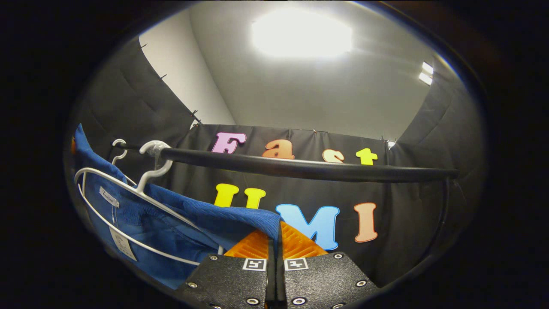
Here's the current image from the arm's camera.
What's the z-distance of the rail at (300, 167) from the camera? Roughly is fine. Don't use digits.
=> Twelve centimetres
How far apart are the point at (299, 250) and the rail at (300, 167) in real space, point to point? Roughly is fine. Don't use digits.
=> Eight centimetres
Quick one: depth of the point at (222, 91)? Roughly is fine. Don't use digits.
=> One hundred ninety-two centimetres
